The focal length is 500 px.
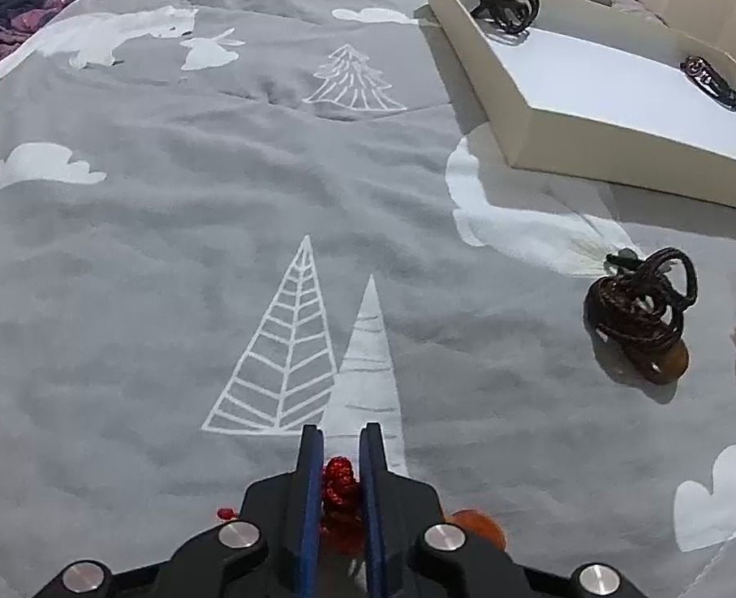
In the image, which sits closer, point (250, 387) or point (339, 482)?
point (339, 482)

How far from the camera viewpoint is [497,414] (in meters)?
0.149

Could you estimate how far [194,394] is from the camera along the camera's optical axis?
0.139 m

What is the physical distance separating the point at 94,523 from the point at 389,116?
219 millimetres

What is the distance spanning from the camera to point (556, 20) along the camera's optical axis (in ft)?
1.212

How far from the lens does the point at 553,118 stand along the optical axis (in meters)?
0.203

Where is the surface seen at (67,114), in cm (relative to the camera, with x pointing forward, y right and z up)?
(22.3, -16.0, 10.2)

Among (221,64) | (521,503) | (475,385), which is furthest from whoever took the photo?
(221,64)

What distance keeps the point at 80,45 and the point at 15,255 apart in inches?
8.38

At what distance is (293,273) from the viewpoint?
17.2 cm

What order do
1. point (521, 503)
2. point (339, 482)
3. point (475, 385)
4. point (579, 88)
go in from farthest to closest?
point (579, 88)
point (475, 385)
point (521, 503)
point (339, 482)

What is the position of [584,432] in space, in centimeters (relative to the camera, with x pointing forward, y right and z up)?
(14.8, 7.1, -4.2)

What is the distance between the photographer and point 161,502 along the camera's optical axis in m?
0.119

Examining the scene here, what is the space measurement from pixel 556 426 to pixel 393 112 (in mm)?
174

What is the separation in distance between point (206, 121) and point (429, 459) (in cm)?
18.5

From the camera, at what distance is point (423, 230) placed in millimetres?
193

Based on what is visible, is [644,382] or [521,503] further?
[644,382]

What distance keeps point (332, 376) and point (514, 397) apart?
2.29 inches

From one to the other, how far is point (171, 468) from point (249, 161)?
0.135 meters

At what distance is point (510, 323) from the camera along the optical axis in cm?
17.1

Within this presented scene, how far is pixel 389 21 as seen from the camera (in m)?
0.331

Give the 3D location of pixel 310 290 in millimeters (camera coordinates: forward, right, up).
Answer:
(169, -19, 3)

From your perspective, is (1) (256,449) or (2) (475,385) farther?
(2) (475,385)
